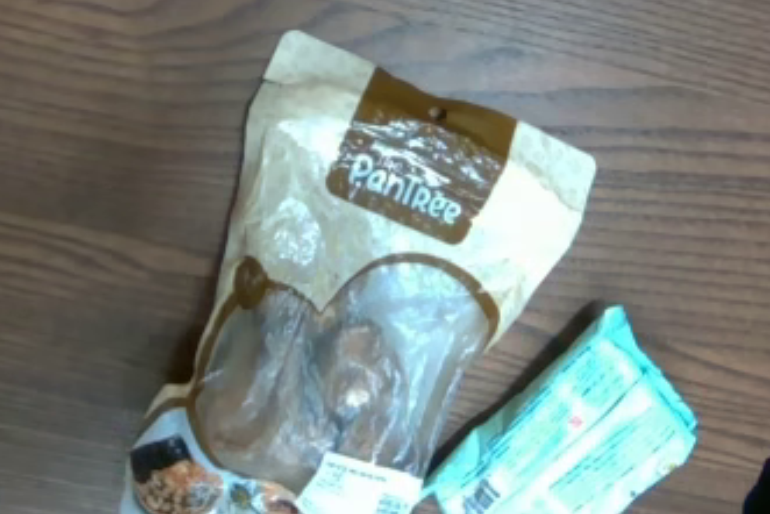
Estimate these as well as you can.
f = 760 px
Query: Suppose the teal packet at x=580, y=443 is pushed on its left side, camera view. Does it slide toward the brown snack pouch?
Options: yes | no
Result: no
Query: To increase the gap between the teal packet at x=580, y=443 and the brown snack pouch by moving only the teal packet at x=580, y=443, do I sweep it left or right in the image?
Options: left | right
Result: right
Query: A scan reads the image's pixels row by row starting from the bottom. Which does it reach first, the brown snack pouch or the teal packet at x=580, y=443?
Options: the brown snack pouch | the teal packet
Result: the teal packet
